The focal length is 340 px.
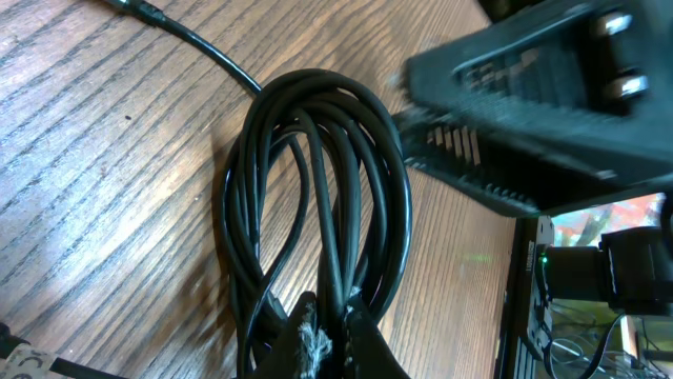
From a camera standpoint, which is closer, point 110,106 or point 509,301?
point 110,106

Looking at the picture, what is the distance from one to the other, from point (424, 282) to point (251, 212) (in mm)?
180

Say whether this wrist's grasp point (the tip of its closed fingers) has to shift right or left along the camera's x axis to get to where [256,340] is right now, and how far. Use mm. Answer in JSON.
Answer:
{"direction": "left", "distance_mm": 35}

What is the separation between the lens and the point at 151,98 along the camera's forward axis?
14.6cm

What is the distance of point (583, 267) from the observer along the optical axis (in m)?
0.371

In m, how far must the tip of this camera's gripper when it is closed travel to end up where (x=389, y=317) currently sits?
0.163

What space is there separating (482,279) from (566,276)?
0.341 feet

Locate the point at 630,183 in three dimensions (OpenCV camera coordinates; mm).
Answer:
(89, -2, 103)

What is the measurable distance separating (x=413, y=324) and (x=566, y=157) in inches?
7.77

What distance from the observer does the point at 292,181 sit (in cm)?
19.6

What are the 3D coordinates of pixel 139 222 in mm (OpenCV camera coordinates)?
(-80, 13, 136)

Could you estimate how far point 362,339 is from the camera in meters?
0.067

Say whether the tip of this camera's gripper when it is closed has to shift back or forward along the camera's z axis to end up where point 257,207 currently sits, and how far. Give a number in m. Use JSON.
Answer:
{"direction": "forward", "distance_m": 0.062}

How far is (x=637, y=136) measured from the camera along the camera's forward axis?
0.093 metres

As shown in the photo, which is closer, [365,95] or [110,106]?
[365,95]

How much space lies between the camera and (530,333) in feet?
1.203

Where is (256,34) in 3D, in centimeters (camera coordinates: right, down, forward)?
(-4.6, -8.7, 19.1)

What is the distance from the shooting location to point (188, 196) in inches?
5.99

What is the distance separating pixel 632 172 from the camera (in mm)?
98

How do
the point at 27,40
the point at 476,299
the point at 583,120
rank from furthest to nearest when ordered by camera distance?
1. the point at 476,299
2. the point at 27,40
3. the point at 583,120

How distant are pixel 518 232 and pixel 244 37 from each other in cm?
41.8

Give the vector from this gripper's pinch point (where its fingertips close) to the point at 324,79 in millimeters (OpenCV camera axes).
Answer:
(-4, -72, 22)

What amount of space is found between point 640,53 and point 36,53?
19.7 cm

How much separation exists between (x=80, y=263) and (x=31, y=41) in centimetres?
8.0

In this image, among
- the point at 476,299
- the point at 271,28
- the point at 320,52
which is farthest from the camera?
the point at 476,299

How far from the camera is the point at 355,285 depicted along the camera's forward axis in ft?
0.301

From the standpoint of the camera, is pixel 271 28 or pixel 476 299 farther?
pixel 476 299
